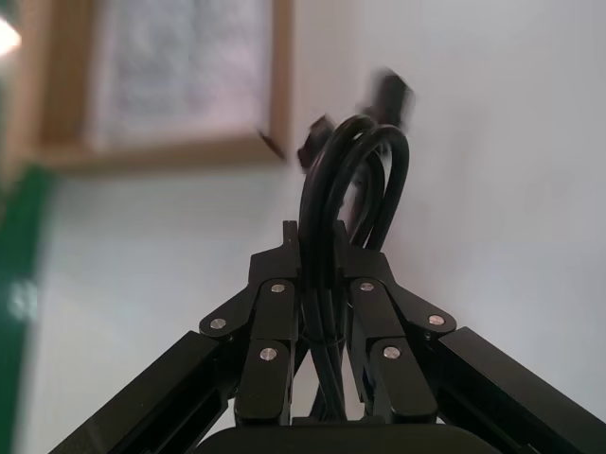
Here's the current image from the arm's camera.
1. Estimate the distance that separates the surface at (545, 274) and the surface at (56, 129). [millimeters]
354 mm
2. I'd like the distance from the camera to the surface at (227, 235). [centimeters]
30.1 cm
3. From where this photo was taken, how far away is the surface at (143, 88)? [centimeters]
32.1 cm
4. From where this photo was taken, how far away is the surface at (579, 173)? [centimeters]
25.1 cm
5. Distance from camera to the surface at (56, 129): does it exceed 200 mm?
yep
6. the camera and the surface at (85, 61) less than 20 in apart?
yep
